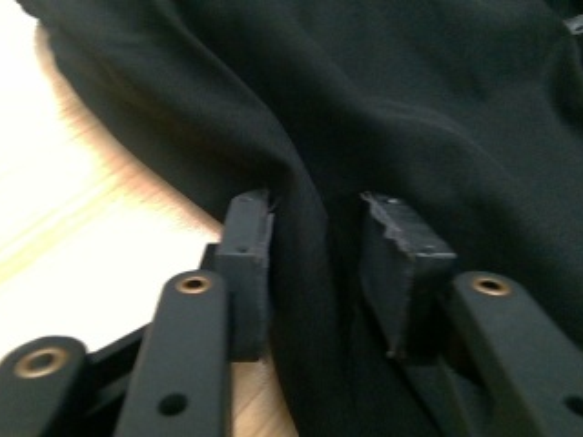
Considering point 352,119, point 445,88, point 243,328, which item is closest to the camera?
point 243,328

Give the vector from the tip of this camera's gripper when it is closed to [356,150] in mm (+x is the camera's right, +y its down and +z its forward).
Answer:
(12, -21, 0)

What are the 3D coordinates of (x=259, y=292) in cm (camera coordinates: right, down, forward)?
(-0.6, 1.4, 7.6)

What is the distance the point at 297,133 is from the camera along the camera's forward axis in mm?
114

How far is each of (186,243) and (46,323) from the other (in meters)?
0.04

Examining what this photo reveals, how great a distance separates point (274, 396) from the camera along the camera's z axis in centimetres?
8.7

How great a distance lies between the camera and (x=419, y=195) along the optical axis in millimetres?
112

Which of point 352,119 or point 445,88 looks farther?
point 445,88

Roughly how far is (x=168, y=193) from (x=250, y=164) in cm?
2.2

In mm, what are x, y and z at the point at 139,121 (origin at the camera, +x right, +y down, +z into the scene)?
(-40, -26, 103)

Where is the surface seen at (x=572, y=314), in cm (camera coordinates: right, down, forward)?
(7.8, 2.7, 11.2)

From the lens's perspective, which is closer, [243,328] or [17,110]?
[243,328]

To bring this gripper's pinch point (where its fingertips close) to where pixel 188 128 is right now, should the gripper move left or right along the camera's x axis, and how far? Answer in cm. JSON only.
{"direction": "left", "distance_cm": 3.2}

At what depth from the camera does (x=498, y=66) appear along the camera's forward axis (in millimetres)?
167

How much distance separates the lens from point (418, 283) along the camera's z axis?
7.5cm

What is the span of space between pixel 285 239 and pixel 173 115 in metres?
0.04

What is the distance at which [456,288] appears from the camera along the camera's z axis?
0.07m

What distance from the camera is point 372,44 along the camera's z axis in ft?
0.51

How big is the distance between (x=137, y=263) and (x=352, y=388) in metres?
0.06

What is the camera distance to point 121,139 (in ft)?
0.33

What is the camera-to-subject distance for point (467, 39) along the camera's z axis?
166mm

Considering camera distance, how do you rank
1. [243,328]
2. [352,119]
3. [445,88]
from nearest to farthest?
[243,328]
[352,119]
[445,88]

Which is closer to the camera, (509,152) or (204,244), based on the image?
(204,244)

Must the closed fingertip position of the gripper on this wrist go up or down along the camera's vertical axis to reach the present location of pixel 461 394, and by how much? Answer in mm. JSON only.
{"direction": "down", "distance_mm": 26}

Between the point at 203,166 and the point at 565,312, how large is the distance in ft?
0.35

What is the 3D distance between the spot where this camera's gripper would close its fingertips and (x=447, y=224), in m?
0.04

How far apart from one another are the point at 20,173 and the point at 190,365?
0.296 feet
